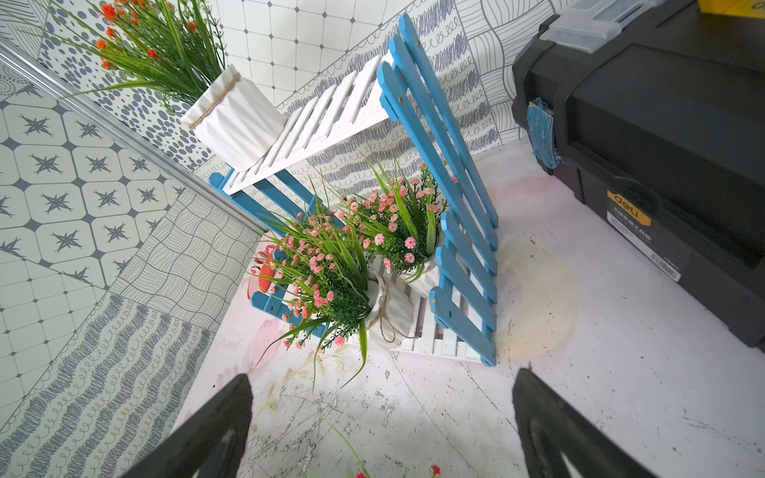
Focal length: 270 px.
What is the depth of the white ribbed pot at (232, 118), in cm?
29.9
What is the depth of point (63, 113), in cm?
61.2
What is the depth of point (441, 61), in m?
0.428
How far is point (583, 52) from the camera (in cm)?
25.4
